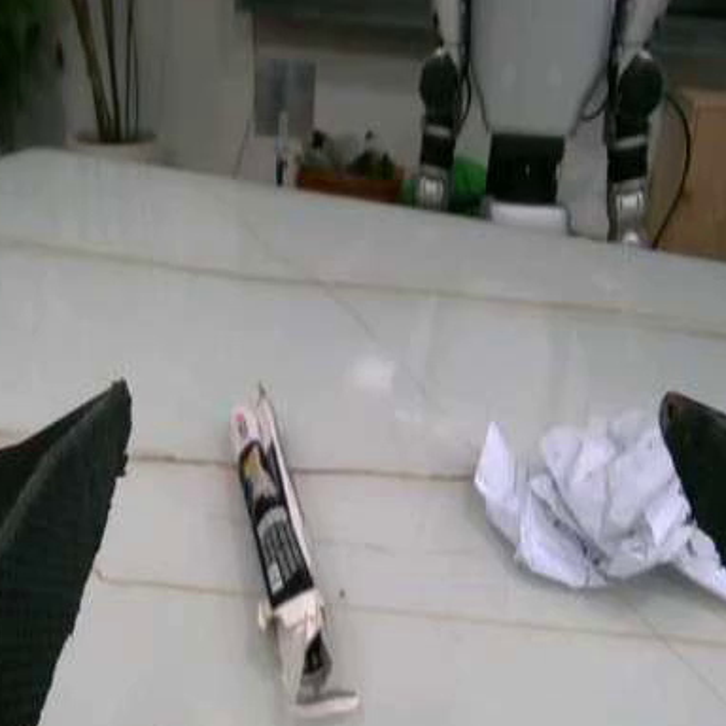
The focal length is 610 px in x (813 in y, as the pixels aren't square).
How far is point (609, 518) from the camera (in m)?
0.336
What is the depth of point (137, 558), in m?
0.344
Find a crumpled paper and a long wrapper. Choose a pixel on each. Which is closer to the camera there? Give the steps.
Crumpled paper: at (604, 498), depth: about 34.5 cm
Long wrapper: at (282, 571), depth: about 30.2 cm
Compare the depths: 30.2 < 34.5
Closer: long wrapper
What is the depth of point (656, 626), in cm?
32.7
